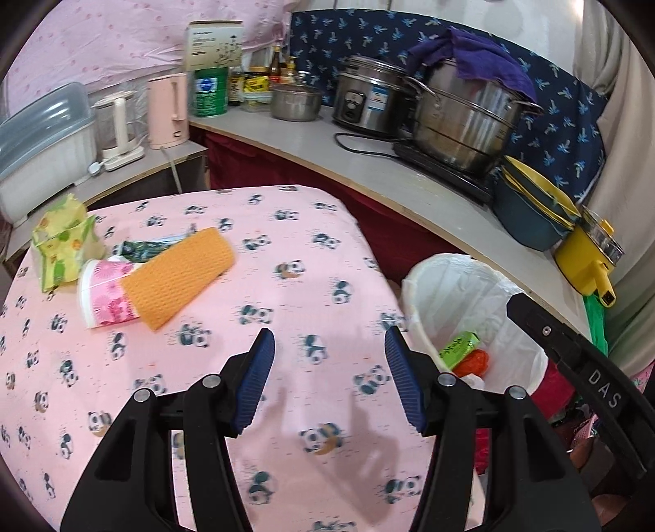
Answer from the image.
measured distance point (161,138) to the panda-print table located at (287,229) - 0.623 metres
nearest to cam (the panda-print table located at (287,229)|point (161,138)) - The panda-print table located at (287,229)
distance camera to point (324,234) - 0.366 metres
